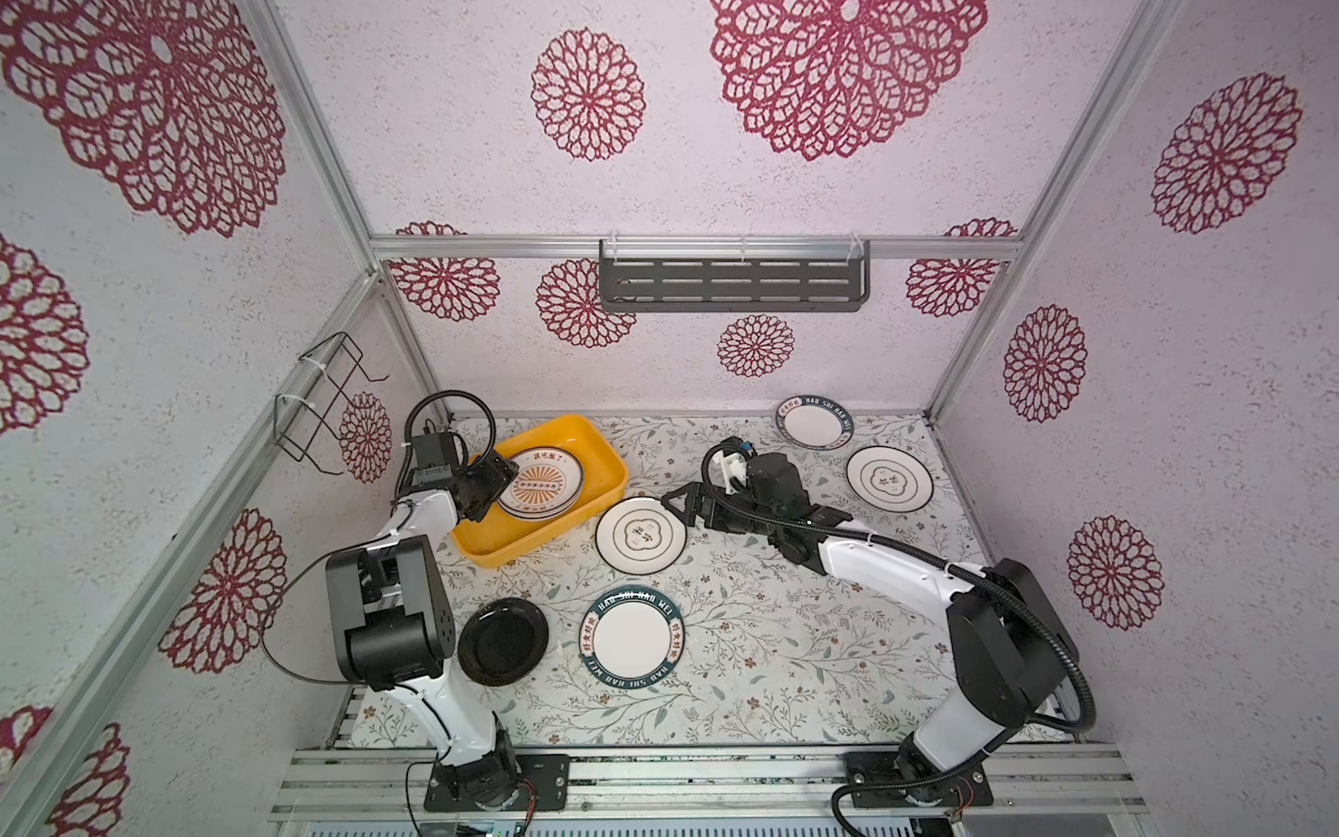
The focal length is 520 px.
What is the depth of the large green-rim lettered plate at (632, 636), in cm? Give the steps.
Edge pixels: (595, 599), (670, 673)
Physical span: about 18.1 cm
Span in the image = sqrt((670 - 595)^2 + (673 - 599)^2) = 105 px
Depth = focal length * physical span / span in the image = 520 * 18.1 / 105 = 89.6 cm
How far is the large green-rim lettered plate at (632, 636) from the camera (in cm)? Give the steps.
Edge pixels: (595, 673), (670, 599)
Physical span: about 17.5 cm
Span in the image = sqrt((670 - 595)^2 + (673 - 599)^2) = 105 px
Depth = focal length * physical span / span in the image = 520 * 17.5 / 105 = 86.7 cm
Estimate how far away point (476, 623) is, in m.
0.891
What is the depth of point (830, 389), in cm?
126.1
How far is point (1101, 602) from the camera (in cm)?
82.0
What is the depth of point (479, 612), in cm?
91.2
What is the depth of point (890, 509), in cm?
105.5
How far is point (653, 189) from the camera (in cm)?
89.2
